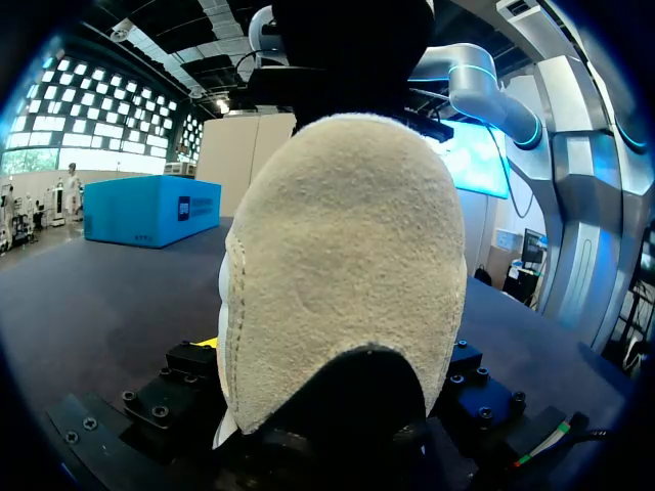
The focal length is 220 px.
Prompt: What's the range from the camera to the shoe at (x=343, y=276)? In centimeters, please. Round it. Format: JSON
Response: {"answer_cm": 5}

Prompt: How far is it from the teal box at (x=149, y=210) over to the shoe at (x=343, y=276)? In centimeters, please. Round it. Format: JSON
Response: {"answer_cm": 43}

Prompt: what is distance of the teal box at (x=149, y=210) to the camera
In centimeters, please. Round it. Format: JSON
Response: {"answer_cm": 30}

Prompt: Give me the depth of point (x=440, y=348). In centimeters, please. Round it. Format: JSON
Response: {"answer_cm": 5}

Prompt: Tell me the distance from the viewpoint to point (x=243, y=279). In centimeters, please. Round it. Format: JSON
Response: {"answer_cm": 5}

